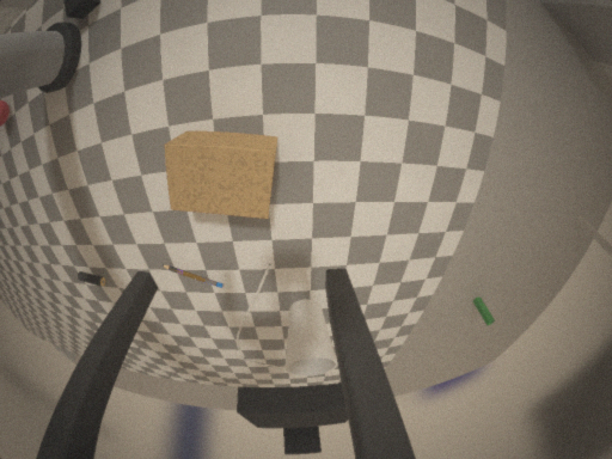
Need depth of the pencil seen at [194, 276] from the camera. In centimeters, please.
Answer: 31.6
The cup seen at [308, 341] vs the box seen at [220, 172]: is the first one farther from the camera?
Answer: yes
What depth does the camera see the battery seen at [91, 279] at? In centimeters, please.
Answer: 29.9
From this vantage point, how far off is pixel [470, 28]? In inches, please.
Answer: 5.9
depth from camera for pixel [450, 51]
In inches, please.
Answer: 6.7
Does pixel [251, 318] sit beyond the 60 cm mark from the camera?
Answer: no
